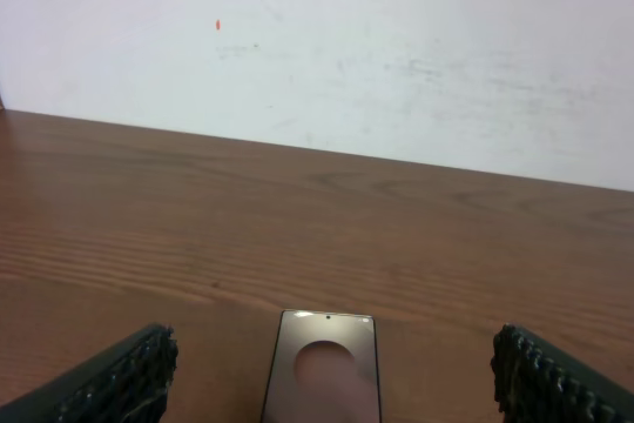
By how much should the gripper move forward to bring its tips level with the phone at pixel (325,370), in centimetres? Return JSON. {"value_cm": 12.6}
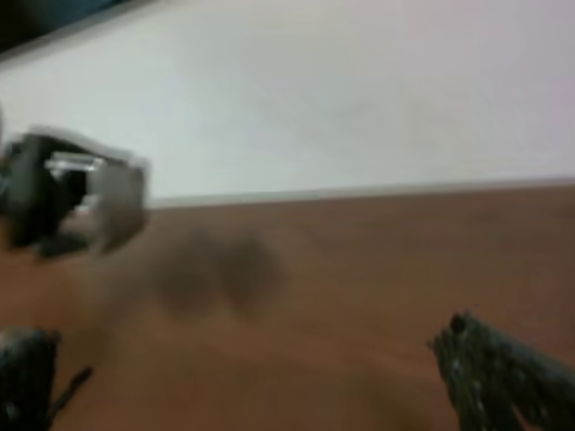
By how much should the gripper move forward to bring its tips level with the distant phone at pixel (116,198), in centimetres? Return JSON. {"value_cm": 25.4}
